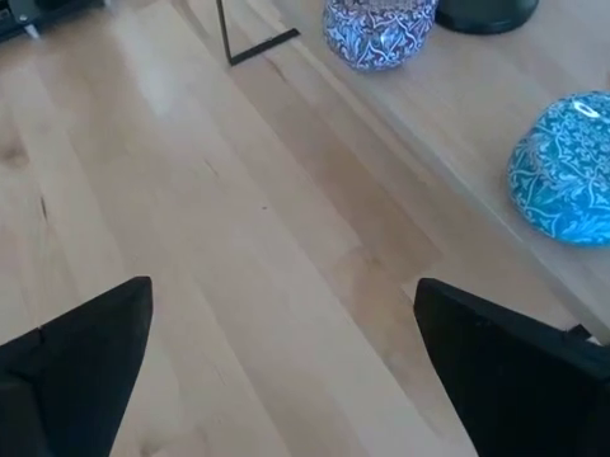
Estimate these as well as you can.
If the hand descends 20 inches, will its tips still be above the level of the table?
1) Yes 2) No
2
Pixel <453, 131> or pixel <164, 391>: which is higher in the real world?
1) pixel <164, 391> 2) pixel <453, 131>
2
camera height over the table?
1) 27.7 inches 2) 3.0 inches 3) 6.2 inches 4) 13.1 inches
4
